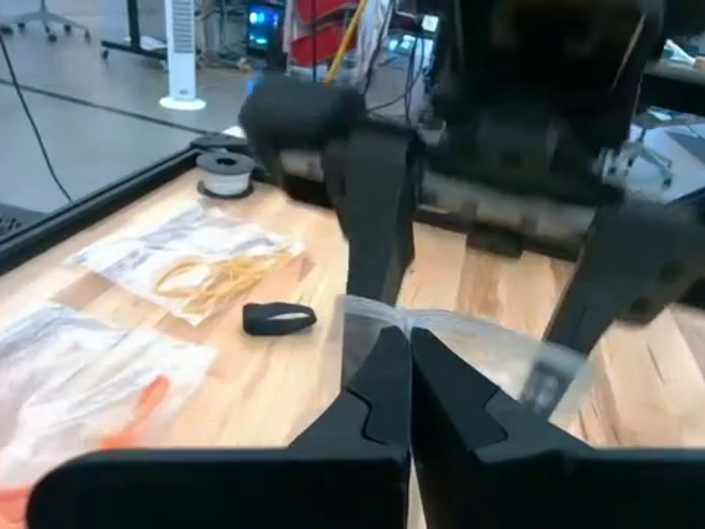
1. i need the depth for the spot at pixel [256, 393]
32.2 cm
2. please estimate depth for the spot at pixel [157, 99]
347.2 cm
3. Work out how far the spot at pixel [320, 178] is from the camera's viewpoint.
18.6 cm
